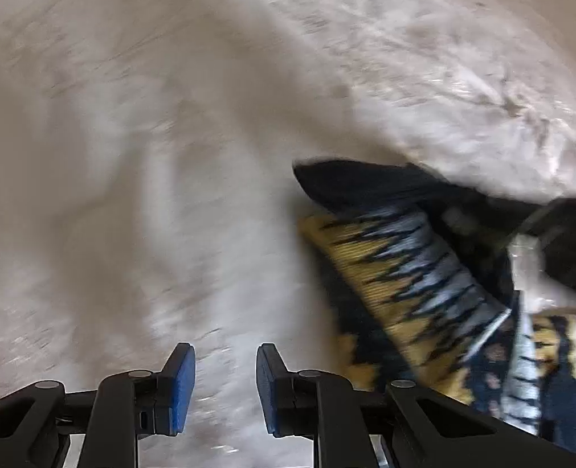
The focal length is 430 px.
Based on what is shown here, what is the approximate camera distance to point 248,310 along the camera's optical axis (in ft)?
0.595

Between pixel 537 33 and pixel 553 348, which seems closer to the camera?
pixel 553 348

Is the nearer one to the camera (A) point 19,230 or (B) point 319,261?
(A) point 19,230

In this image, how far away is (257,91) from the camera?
0.816ft

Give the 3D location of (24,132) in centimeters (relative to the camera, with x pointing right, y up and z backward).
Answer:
(-12.4, 5.1, -17.1)

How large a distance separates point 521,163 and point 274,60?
0.249 metres

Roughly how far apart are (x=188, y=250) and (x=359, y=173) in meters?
0.092

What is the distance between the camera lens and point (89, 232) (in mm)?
167

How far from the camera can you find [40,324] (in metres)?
0.140

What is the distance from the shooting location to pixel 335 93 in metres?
0.280

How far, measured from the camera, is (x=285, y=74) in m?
0.268

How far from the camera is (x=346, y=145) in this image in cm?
25.7

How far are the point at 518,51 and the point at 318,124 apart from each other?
1.746 ft

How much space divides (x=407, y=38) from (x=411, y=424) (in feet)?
1.312

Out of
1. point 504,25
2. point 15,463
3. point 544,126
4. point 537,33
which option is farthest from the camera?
point 537,33

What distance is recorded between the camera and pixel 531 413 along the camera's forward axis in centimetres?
20.7

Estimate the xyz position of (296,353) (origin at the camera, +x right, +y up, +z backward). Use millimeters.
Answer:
(4, -52, -181)

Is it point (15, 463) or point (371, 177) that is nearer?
point (15, 463)

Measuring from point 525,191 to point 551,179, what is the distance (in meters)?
0.081

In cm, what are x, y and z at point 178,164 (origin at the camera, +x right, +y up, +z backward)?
(-5.2, 3.4, -19.9)

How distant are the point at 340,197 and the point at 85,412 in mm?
151

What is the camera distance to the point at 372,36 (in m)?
0.354

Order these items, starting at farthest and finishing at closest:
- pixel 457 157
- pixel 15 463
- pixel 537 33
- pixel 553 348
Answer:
pixel 537 33, pixel 457 157, pixel 553 348, pixel 15 463
